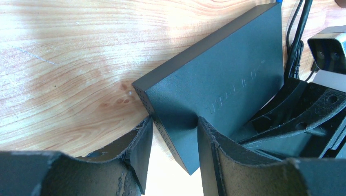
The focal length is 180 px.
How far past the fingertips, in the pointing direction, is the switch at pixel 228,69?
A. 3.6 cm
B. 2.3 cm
A
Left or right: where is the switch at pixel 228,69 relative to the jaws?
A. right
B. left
A
